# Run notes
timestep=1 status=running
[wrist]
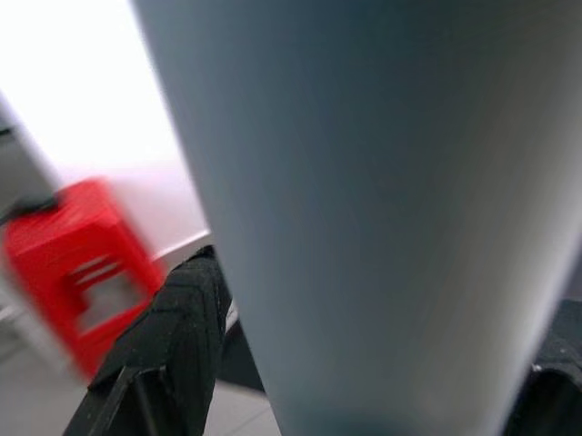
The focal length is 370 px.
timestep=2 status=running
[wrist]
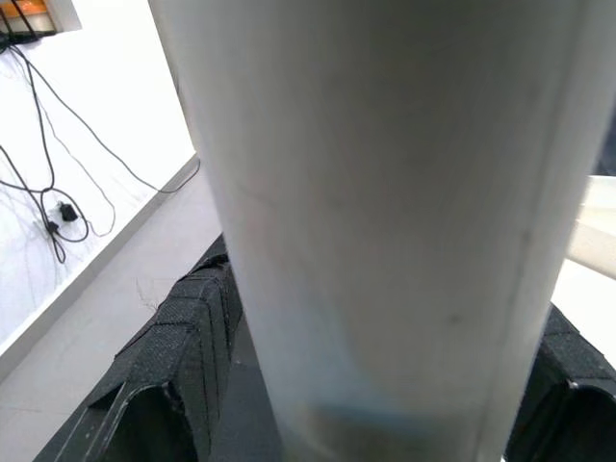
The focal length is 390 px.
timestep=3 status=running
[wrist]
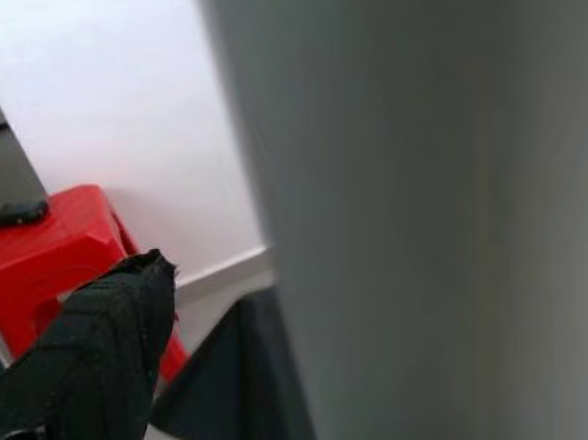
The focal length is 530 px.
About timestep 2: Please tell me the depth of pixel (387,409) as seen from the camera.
Close to 6.1 cm.
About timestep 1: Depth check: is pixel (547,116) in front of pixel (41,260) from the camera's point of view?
yes
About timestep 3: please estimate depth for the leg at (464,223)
Somewhere near 8.0 cm.
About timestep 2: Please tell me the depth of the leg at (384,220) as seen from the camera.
About 5.2 cm from the camera.
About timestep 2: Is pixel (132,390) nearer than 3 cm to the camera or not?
no
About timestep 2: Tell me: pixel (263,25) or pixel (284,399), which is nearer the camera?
Pixel (263,25) is nearer the lens.
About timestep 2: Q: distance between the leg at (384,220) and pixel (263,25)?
2.8 cm
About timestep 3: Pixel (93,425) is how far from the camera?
Looks like 7.1 cm.
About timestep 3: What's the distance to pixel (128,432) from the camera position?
8.0 cm or so.
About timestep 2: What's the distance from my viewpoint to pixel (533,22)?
I'd say 4.5 cm.
